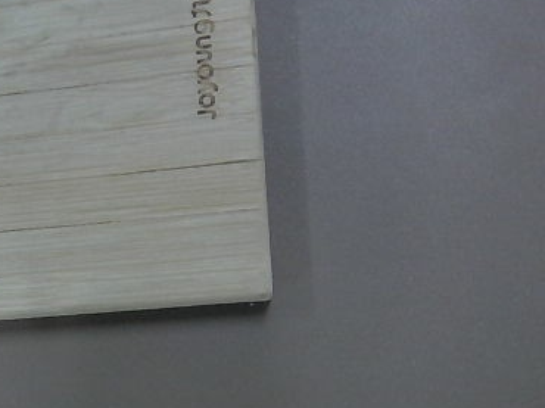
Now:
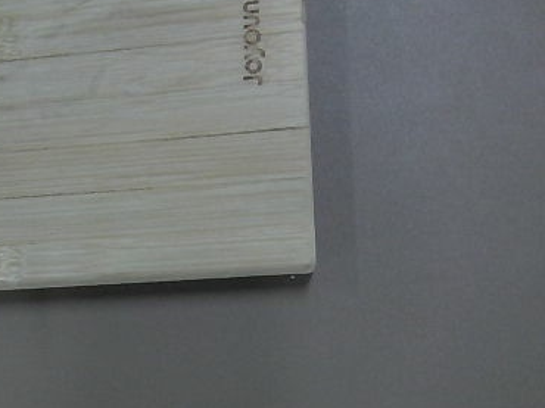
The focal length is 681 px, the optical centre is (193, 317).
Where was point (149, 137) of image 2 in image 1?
[108, 172]
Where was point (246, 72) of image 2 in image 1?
[200, 107]
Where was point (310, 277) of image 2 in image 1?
[267, 304]
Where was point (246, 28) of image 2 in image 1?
[199, 63]
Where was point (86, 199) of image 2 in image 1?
[48, 233]
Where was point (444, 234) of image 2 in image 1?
[397, 260]
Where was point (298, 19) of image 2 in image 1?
[249, 53]
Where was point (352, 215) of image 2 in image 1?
[308, 243]
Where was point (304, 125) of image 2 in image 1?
[257, 158]
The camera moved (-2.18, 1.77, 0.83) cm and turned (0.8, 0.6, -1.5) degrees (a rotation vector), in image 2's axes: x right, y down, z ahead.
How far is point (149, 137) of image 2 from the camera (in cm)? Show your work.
Same point in image 1: (108, 172)
Lens distortion: small
Without the rotation = (108, 172) rotated by (-0.8, -0.6, 1.5) degrees = (105, 179)
Shift in x = 105 - 149 = -44 px
Pixels from centre = 105 - 193 = -88 px
Depth = (focal length * move right - pixels from centre * move ahead) / shift = (681 * (-2.18) - (-88) * 0.83) / (-44) = (-1484.58 - (-73.04)) / (-44) = -1411.54 / (-44) = 32.1 cm
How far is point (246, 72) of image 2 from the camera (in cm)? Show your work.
Same point in image 1: (200, 107)
Lens distortion: small
Without the rotation = (200, 107) rotated by (-0.8, -0.6, 1.5) degrees = (198, 118)
Shift in x = 198 - 246 = -48 px
Pixels from centre = 198 - 193 = 5 px
Depth = (focal length * move right - pixels from centre * move ahead) / shift = (681 * (-2.18) - 5 * 0.83) / (-48) = (-1484.58 - 4.15) / (-48) = -1488.73 / (-48) = 31.0 cm
